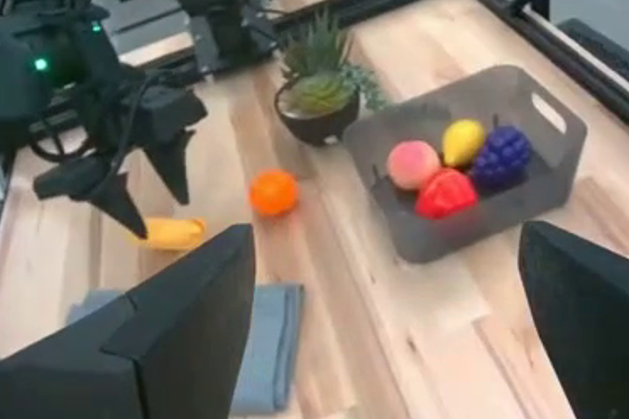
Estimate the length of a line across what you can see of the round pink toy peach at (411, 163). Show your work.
True span ~ 5.1 cm
Opposite edges: (393, 182), (429, 146)
Span in the image = sqrt((429 - 393)**2 + (182 - 146)**2) = 51 px
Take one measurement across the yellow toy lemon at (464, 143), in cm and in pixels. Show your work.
True span ~ 4.5 cm
Opposite edges: (464, 120), (464, 164)
Span in the image = 164 - 120 = 44 px
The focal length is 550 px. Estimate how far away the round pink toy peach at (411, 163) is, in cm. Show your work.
Distance = focal length * true span / span in the image = 550 * 5.1 / 51 = 55.0 cm
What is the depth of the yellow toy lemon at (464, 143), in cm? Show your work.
Distance = focal length * true span / span in the image = 550 * 4.5 / 44 = 56.2 cm
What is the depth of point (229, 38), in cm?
81.8
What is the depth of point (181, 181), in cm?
57.3
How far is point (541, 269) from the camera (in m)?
0.10
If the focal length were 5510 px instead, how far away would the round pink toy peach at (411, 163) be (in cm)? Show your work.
Distance = focal length * true span / span in the image = 5510 * 5.1 / 51 = 551.0 cm
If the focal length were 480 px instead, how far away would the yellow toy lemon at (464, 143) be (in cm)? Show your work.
Distance = focal length * true span / span in the image = 480 * 4.5 / 44 = 49.1 cm
